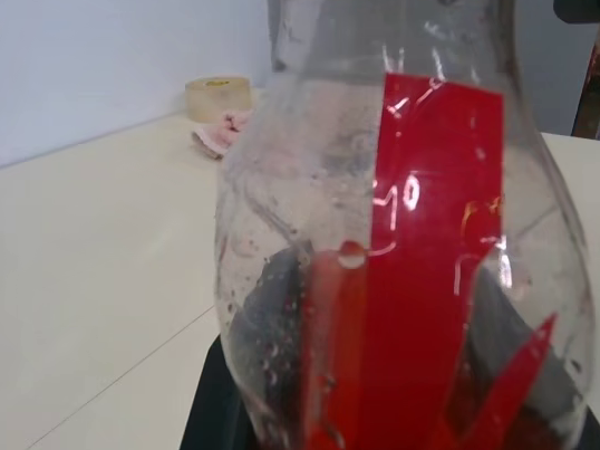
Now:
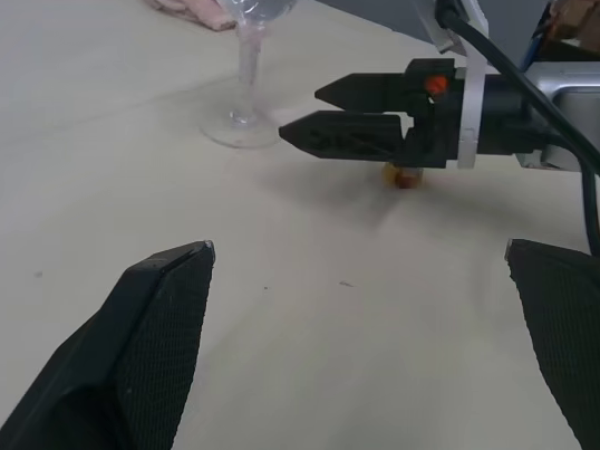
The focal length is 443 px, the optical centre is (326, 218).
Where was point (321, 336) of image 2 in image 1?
out of view
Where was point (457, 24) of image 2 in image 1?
moved
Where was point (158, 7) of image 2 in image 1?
[216, 156]
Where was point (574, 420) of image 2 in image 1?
on the gripper
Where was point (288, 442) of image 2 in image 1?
out of view
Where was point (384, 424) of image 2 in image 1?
out of view
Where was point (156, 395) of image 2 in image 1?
on the gripper
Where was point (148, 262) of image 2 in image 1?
on the gripper
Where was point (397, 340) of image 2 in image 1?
out of view
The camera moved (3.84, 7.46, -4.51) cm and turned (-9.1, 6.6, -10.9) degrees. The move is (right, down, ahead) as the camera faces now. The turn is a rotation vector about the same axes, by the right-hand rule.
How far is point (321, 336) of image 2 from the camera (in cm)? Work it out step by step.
Match in image 1: out of view, so can't triangulate
Depth ≈ 21.8 cm
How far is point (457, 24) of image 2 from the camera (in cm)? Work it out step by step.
Match in image 1: it moved, so can't triangulate
Depth ≈ 21.2 cm
